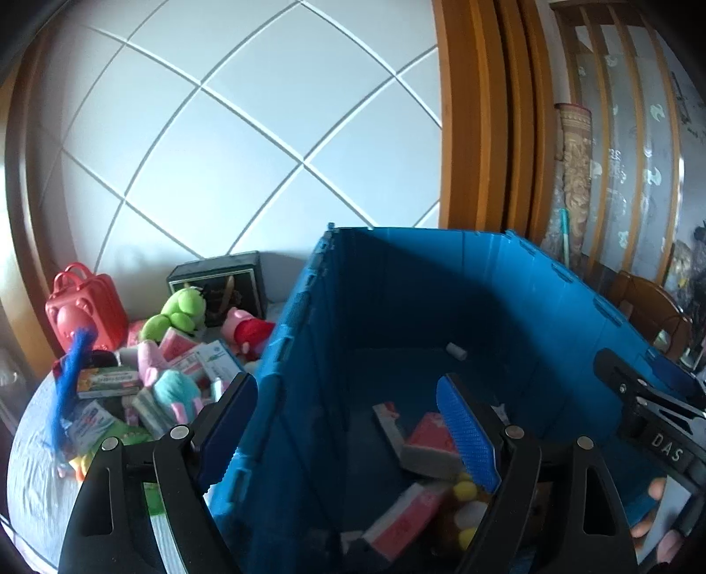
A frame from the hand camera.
Q: From where this photo was taken, how far away is the spot at pixel (362, 189)? Roughly is fine.
A: around 0.79 m
Q: From where this photo was taken, how far away is the spot at pixel (374, 512)? Roughly is fine.
A: around 0.31 m
Q: From where this photo was taken, how far away is the spot at pixel (265, 319)? Roughly is fine.
A: around 0.79 m
Q: From where this photo was taken, how far away is the spot at pixel (460, 231)? Roughly is fine.
A: around 0.52 m
Q: From where this photo was taken, how far away is the spot at pixel (195, 216)? Roughly is fine.
A: around 0.70 m
